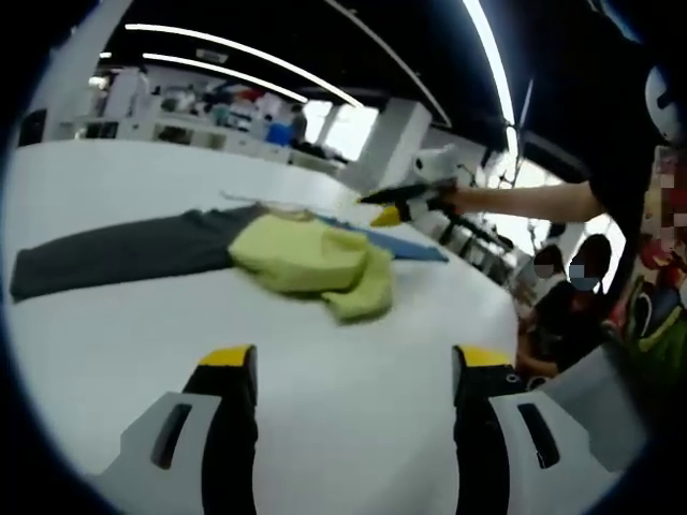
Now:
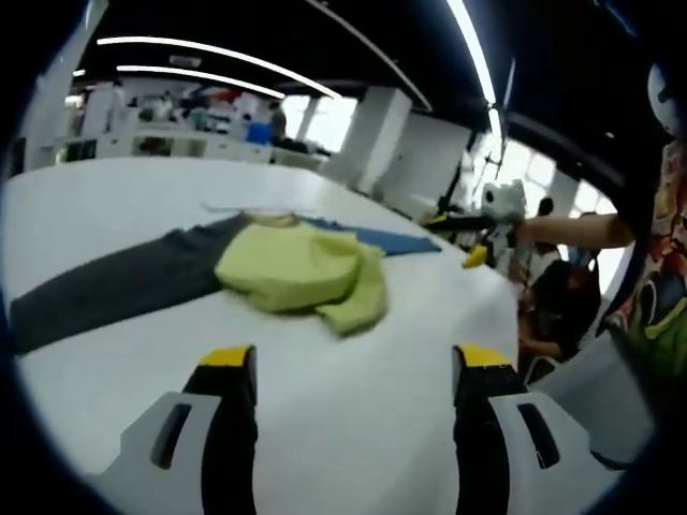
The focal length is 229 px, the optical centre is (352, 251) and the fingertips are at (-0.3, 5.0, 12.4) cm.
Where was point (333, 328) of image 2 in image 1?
[337, 314]
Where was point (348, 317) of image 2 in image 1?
[352, 305]
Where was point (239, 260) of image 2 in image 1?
[253, 243]
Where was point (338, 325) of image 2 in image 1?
[342, 311]
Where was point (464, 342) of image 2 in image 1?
[464, 343]
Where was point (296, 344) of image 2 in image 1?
[300, 325]
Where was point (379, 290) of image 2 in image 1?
[384, 284]
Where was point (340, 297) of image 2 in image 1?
[346, 288]
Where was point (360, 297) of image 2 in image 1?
[364, 289]
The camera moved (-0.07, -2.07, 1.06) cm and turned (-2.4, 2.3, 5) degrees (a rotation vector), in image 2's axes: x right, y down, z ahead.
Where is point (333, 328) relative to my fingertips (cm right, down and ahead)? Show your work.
In image 1: (337, 314)
Lens distortion: small
With the camera's turn undone = (337, 314) rotated by (2.4, -2.3, -5) degrees = (333, 305)
Parallax in y = 305 - 328 = -23 px
Pixels from centre = 305 - 251 = 54 px
Depth = (focal length · move down - pixels from centre · move ahead) / parallax = (229 · (-2.07) - 54 · 1.06) / (-23) = (-474.03 - 57.24) / (-23) = -531.27 / (-23) = 23.1 cm
Right of the camera ≈ -2.0 cm
Down from the camera ≈ 8.2 cm
Offset = (right, down, depth) - fingertips = (-2.0, 8.2, 23.1) - (-0.3, 5.0, 12.4) = (-1.7, 3.2, 10.7) cm
Is that point where the fingertips would close? no
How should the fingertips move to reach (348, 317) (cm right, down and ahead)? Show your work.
In image 1: (352, 305)
Lens distortion: small
With the camera's turn undone = (352, 305) rotated by (2.4, -2.3, -5) degrees = (347, 295)
Parallax in y = 295 - 317 = -22 px
Pixels from centre = 295 - 251 = 44 px
Depth = (focal length · move down - pixels from centre · move ahead) / parallax = (229 · (-2.07) - 44 · 1.06) / (-22) = (-474.03 - 46.64) / (-22) = -520.67 / (-22) = 23.7 cm
Right of the camera ≈ -0.5 cm
Down from the camera ≈ 7.0 cm
Offset = (right, down, depth) - fingertips = (-0.5, 7.0, 23.7) - (-0.3, 5.0, 12.4) = (-0.2, 2.0, 11.3) cm
Is that point where the fingertips would close? no
